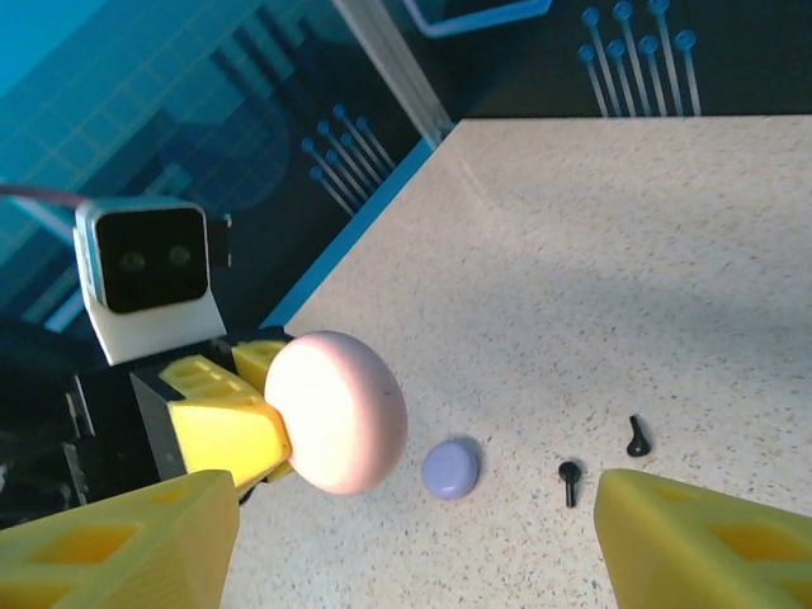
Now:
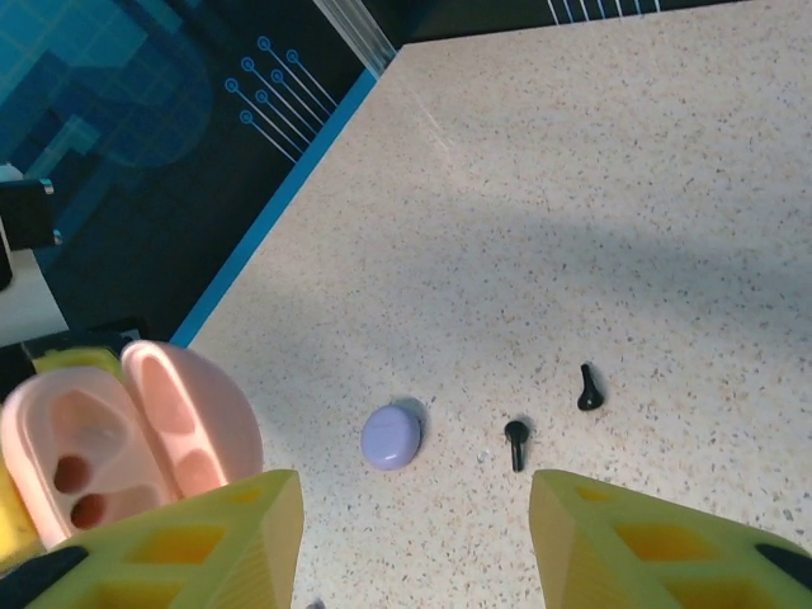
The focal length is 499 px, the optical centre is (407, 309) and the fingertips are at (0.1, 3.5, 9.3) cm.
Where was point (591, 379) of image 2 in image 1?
[640, 430]
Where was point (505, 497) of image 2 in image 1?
[558, 530]
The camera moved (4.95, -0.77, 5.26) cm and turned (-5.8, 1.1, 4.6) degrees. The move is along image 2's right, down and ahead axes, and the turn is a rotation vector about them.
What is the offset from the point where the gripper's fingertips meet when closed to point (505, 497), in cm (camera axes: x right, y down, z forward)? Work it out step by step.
In image 1: (558, 530)
Lens distortion: small
Corrected for the turn = (558, 530) rotated by (5.8, -1.1, -4.6) degrees = (557, 459)
Parallax in x = 557 − 505 = 52 px
Pixels from centre = 557 − 407 = 150 px
Depth = (focal length × move right − pixels from centre × move ahead) / parallax = (499 × 4.95 − 150 × 5.26) / 52 = (2470.05 − 789) / 52 = 1681.05 / 52 = 32.3 cm
Right of the camera = (x − centre x) × depth / focal length = (505 − 407) × 32.3 / 499 = 6.3 cm
Down from the camera = (y − centre y) × depth / focal length = (497 − 309) × 32.3 / 499 = 12.2 cm
From the fingertips = (right, down, depth) − fingertips = (6.3, 12.2, 32.3) − (0.1, 3.5, 9.3) = (6.2, 8.7, 23.0) cm
Would closing now pinch that exact spot? no
